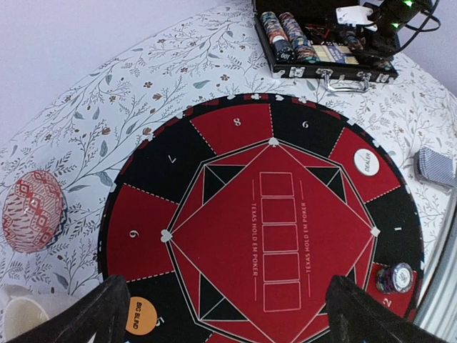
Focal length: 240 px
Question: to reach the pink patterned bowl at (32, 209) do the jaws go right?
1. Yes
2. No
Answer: 2.

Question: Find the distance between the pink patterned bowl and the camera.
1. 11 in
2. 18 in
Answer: 1.

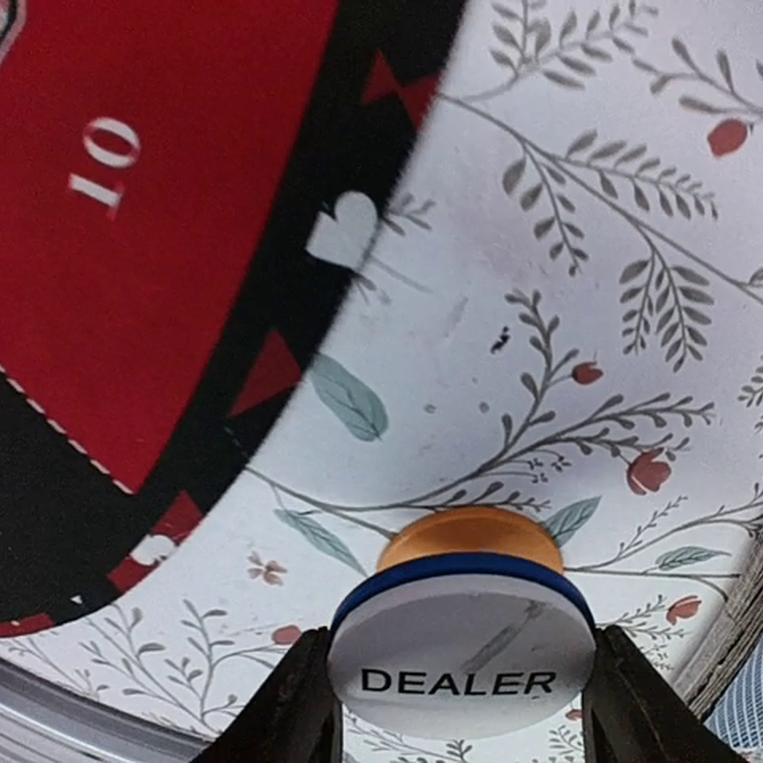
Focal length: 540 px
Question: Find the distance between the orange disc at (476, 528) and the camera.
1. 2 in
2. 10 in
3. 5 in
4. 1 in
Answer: 3.

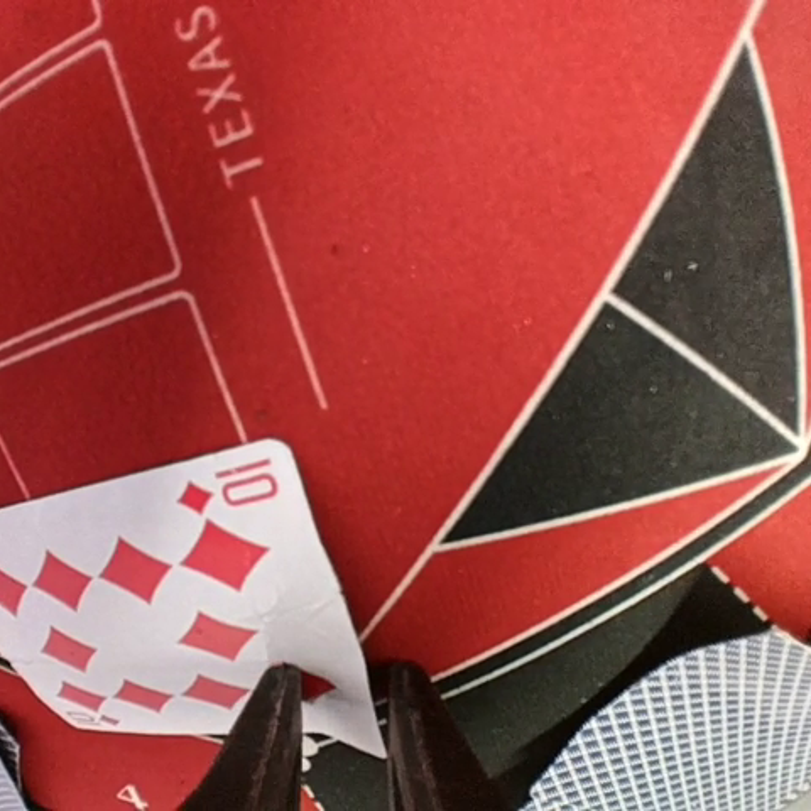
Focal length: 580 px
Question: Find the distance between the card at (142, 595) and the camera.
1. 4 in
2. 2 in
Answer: 1.

